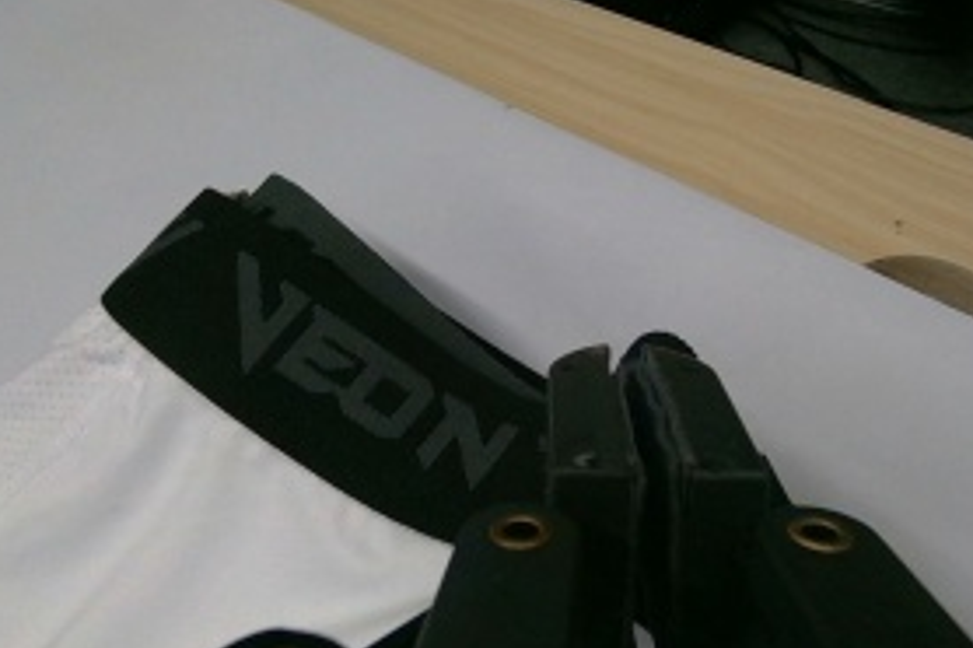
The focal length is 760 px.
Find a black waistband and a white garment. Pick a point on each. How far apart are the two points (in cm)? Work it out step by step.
Black waistband: at (257, 299), depth ≈ 15.7 cm
White garment: at (99, 534), depth ≈ 17.3 cm
Offset in the image plane ≈ 6.8 cm
Depth offset = 17.3 - 15.7 = 1.6 cm
Total distance = sqrt(offset in the image plane^2 + depth offset^2) = sqrt(6.8^2 + 1.6^2) = 7.0 cm
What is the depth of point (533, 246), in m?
0.222
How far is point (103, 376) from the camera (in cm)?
20.2
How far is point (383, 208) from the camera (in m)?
0.240
